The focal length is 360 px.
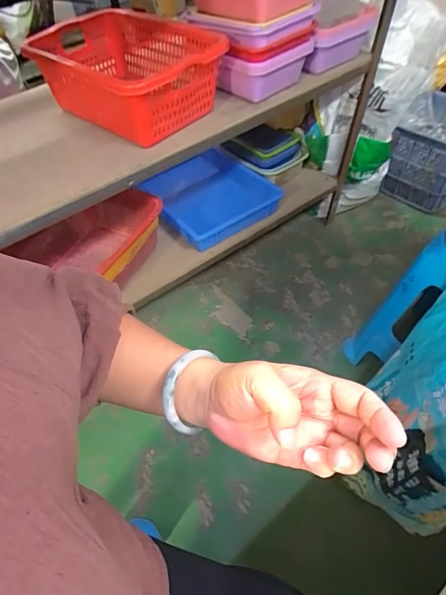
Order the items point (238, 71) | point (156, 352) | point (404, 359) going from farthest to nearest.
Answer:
point (238, 71) → point (404, 359) → point (156, 352)

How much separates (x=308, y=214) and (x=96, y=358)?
4.898 ft

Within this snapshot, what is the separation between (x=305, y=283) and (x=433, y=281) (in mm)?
568

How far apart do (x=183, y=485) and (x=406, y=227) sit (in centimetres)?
135.6

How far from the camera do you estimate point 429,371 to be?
0.596 meters

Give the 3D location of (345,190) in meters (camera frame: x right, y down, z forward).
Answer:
(0.481, -0.405, 1.522)

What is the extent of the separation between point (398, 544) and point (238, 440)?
76.7 cm

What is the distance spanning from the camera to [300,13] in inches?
36.77

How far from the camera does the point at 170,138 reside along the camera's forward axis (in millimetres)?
923

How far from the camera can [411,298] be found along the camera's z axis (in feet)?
3.005

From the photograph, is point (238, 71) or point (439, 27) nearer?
point (238, 71)

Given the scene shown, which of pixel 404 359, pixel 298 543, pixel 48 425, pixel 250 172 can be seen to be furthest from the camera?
pixel 250 172

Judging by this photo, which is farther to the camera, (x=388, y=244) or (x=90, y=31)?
(x=388, y=244)

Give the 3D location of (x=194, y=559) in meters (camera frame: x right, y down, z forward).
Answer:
(-0.034, 0.318, 0.390)

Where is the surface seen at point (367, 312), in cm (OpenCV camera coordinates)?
(50.5, 6.5, 128.5)

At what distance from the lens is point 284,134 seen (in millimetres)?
1417

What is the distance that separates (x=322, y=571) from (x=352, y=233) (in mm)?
1266

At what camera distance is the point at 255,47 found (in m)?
0.890

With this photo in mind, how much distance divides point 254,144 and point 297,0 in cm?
55.0

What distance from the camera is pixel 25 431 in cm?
15.8

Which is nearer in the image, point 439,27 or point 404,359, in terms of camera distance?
point 404,359

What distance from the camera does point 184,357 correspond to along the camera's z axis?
276 millimetres

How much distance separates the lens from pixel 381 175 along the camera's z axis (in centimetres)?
151.5
